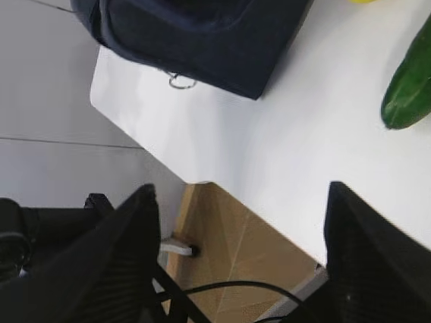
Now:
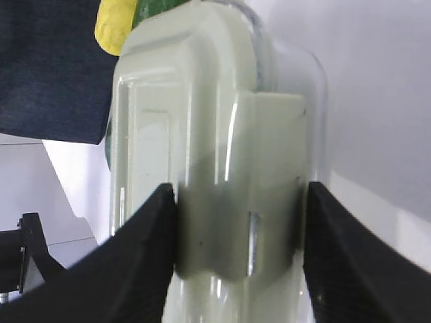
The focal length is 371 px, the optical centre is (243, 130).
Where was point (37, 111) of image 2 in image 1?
[237, 55]
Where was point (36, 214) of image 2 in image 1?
[103, 196]
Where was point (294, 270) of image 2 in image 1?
out of view
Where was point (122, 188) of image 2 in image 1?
out of view
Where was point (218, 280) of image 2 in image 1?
out of view
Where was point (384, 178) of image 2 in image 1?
out of view
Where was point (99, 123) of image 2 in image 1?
[268, 80]
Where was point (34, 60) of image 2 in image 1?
[258, 4]
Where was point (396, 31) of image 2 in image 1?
out of view
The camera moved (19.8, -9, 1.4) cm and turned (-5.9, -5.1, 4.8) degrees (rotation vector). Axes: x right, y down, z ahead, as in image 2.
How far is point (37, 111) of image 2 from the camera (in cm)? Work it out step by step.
Same point in image 1: (237, 55)
Lens distortion: small
Without the rotation = (237, 55) rotated by (5.9, 5.1, -4.8) degrees = (262, 13)
Disparity in x = 262 - 37 = 225 px
Pixels from centre = 262 - 243 = 19 px
Depth = (focal length * move right - pixels from centre * move ahead) / disparity = (371 * 19.8 - 19 * 1.4) / 225 = (7345.8 - 26.6) / 225 = 7319.2 / 225 = 32.5 cm
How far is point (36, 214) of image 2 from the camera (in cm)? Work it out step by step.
Same point in image 1: (103, 196)
Lens distortion: small
Without the rotation = (103, 196) rotated by (5.9, 5.1, -4.8) degrees = (145, 165)
Disparity in x = 145 - 36 = 109 px
Pixels from centre = 145 - 243 = -98 px
Depth = (focal length * move right - pixels from centre * move ahead) / disparity = (371 * 19.8 - (-98) * 1.4) / 109 = (7345.8 - (-137.2)) / 109 = 7483 / 109 = 68.7 cm
